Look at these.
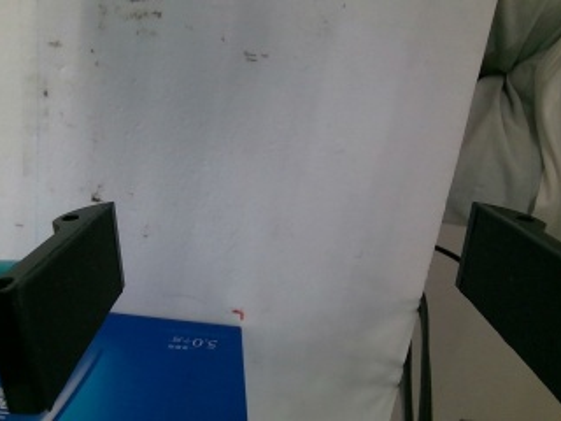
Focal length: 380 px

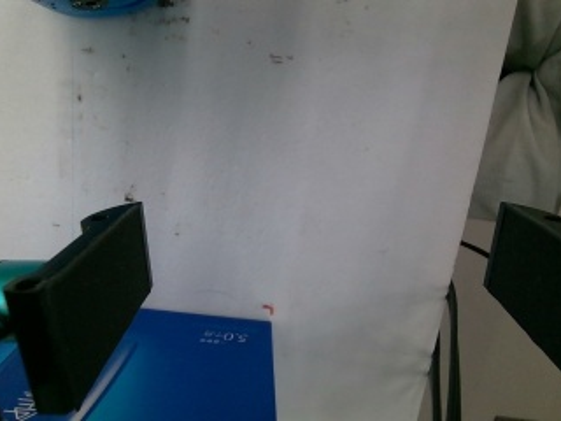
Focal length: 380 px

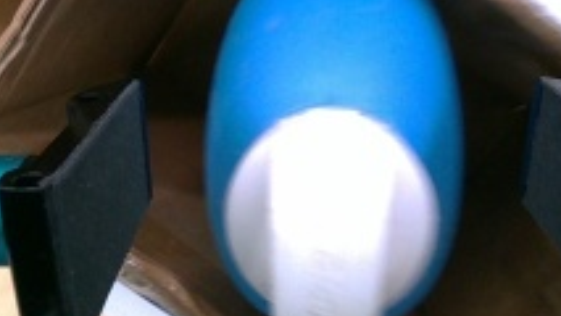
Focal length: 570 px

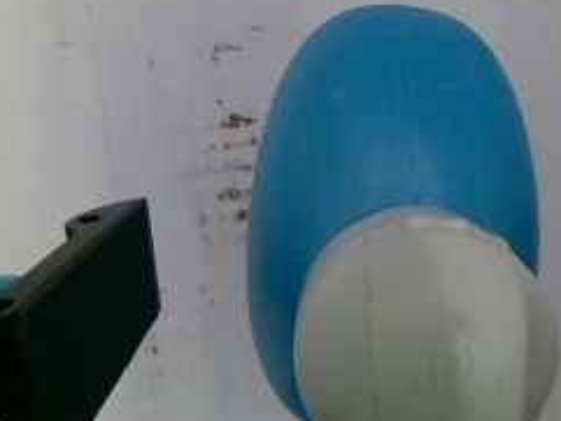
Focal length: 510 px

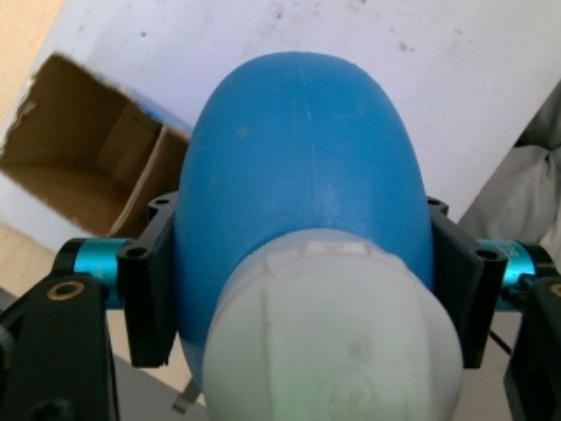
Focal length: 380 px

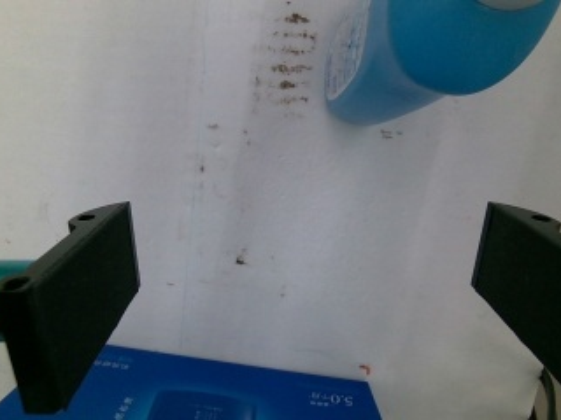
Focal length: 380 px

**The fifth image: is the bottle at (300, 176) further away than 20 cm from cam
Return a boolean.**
False

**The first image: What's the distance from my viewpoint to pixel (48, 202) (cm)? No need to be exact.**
25 cm

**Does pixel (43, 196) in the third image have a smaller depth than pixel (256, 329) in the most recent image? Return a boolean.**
True

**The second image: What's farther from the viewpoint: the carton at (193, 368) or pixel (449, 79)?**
Pixel (449, 79)

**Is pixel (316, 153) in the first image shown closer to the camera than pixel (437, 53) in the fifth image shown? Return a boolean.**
True

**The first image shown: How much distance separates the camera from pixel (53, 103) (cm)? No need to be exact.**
24 cm

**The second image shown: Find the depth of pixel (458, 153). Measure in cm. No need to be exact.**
29 cm

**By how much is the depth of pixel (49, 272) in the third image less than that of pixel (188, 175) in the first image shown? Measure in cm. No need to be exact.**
19 cm

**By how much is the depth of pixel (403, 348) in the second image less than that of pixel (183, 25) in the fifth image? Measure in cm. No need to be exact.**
9 cm

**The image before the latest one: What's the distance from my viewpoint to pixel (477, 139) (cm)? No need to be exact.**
43 cm

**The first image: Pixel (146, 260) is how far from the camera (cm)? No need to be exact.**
27 cm

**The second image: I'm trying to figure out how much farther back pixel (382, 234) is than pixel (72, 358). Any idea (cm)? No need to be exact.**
23 cm

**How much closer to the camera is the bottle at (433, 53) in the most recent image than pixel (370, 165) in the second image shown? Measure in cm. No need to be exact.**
17 cm

